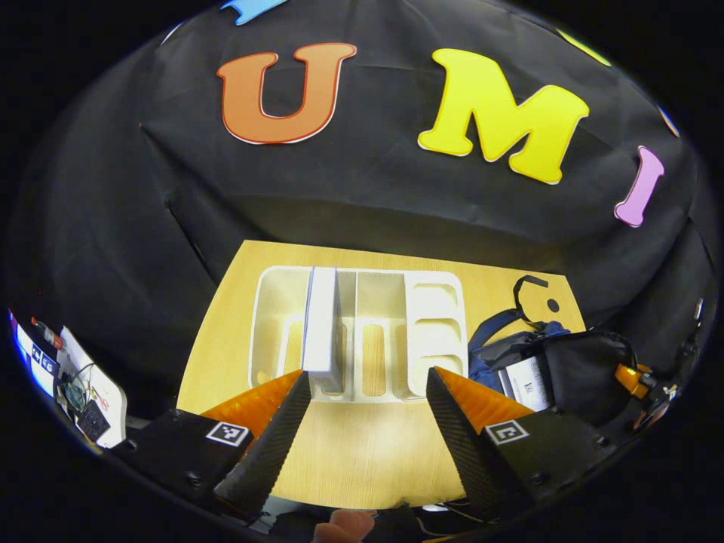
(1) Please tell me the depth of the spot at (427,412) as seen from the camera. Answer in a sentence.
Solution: Along the camera's viewing axis, the spot at (427,412) is 15.4 inches out.
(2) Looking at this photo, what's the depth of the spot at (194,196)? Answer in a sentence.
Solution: The spot at (194,196) appears at a camera distance of 21.1 inches.
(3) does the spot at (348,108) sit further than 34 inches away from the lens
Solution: no
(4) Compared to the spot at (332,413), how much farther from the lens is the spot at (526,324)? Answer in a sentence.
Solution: From the camera, the spot at (526,324) is more distant than the spot at (332,413) by 4.5 inches.
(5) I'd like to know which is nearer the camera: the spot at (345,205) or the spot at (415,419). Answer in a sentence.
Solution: Between the spot at (345,205) and the spot at (415,419), the lens is nearest to the spot at (415,419).
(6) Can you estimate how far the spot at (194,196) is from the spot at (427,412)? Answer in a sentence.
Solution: Measured point to point, the spot at (427,412) and the spot at (194,196) are 33.5 inches apart.
